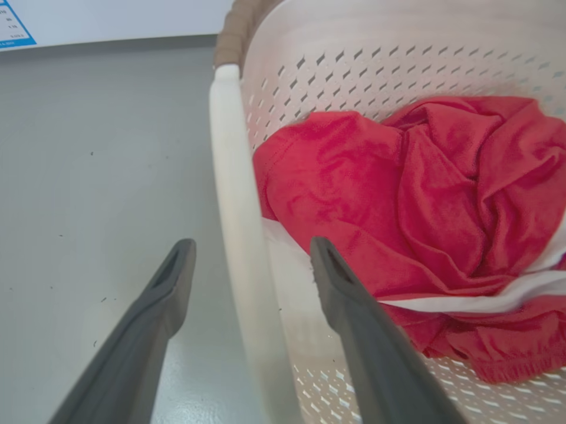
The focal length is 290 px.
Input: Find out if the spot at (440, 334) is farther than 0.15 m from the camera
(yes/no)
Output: yes
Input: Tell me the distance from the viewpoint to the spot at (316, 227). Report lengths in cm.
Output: 22 cm
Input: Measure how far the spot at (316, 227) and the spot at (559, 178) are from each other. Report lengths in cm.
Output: 16 cm
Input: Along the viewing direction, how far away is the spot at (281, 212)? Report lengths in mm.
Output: 217 mm
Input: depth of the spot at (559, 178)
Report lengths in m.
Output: 0.20 m
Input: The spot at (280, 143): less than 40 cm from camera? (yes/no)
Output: yes
